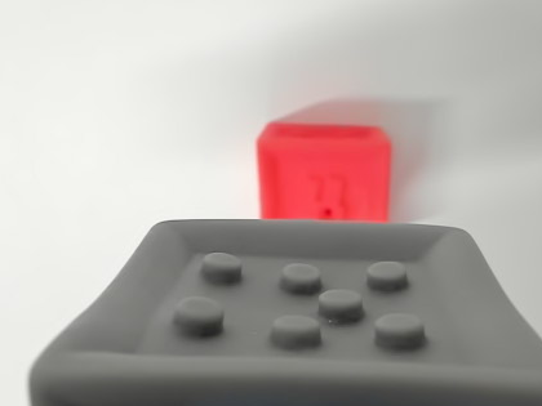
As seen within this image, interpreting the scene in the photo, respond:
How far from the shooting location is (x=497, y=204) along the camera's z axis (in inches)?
12.13

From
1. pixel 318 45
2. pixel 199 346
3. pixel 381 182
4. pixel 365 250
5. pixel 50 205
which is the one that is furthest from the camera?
pixel 50 205

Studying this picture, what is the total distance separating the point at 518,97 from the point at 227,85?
133 mm

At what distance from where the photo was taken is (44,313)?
13.41 inches

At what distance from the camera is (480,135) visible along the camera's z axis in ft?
0.99

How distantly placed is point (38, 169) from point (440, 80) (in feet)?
0.64

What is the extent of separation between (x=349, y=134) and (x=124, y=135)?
10.6cm

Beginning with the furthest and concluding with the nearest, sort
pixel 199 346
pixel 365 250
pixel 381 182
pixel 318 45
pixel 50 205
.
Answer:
pixel 50 205 > pixel 318 45 > pixel 381 182 > pixel 365 250 > pixel 199 346

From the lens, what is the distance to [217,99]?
0.31 metres

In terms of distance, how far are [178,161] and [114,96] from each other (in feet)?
0.14

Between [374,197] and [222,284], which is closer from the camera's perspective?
[222,284]

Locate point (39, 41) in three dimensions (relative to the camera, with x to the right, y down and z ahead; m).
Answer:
(-0.103, -0.072, 0.309)

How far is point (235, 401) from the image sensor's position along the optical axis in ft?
0.23

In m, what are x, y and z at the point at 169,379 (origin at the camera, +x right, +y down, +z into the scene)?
(-0.011, 0.019, 0.070)

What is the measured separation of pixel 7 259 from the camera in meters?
0.34

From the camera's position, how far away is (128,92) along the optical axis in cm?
31.0

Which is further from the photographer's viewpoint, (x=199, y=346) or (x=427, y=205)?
(x=427, y=205)

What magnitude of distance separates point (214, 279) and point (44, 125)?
0.819 feet

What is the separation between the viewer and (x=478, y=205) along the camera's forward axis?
0.31 m

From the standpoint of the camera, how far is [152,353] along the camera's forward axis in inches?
2.96

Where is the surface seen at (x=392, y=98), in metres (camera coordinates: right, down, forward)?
(0.056, -0.048, 0.301)

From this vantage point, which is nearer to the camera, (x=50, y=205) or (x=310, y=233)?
(x=310, y=233)
